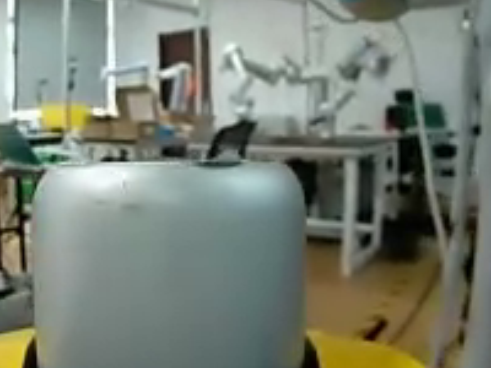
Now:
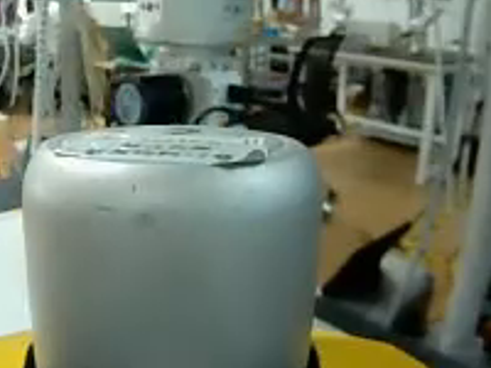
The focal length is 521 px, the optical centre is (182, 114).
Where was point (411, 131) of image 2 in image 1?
[328, 222]
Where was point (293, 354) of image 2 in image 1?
on the gripper
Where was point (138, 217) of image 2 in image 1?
moved
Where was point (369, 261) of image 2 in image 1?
out of view
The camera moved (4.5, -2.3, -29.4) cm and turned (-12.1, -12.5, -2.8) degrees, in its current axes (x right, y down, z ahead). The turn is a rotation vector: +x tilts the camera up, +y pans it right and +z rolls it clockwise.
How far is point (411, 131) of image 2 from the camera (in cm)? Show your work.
Match in image 1: (328, 222)
Lens distortion: too large to triangulate
Depth ≈ 342.0 cm
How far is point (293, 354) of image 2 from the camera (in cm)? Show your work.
Match in image 1: it moves with the camera, so can't triangulate
Depth ≈ 7.7 cm
